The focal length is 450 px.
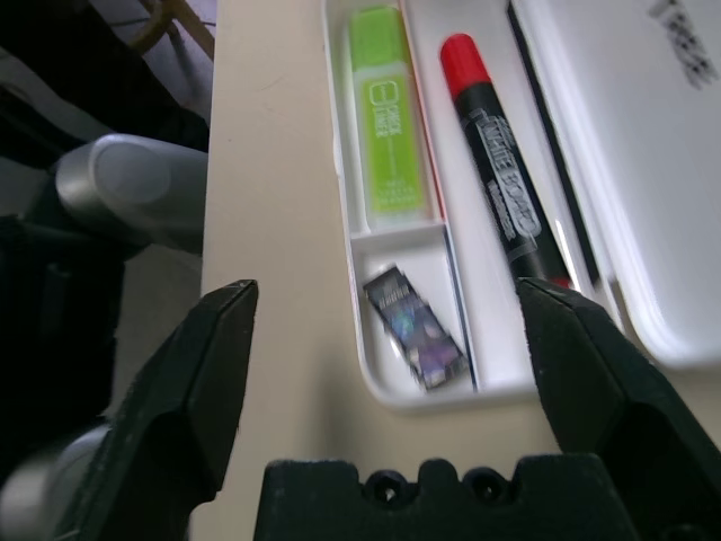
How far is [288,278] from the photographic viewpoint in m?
0.182

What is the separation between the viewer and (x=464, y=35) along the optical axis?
196mm

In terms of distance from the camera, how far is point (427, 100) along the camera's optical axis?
197 mm

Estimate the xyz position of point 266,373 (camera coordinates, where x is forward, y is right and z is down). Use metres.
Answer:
(0.169, -0.033, 0.040)

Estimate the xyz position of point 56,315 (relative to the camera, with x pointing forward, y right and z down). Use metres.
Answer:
(0.287, -0.194, 0.030)

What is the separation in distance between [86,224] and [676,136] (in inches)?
15.04

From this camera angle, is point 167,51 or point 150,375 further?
point 167,51

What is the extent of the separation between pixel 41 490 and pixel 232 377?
0.261 meters

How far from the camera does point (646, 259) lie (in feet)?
0.453

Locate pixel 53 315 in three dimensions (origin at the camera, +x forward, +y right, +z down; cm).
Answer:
(28.6, -19.6, 3.0)

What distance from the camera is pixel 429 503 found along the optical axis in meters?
0.058

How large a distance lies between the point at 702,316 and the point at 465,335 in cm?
6.7

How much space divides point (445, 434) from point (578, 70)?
144 mm

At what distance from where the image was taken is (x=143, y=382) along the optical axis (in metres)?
0.080

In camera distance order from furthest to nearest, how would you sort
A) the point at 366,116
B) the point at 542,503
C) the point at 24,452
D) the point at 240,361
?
the point at 24,452 > the point at 366,116 > the point at 240,361 > the point at 542,503

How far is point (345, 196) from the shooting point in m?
0.184

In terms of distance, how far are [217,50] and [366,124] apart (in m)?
0.107

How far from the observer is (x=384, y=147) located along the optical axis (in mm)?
180

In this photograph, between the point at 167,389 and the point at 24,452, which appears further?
the point at 24,452

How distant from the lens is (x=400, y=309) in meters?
0.155

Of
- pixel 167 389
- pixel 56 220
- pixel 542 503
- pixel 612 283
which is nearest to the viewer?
pixel 542 503

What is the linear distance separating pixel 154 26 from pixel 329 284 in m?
1.146
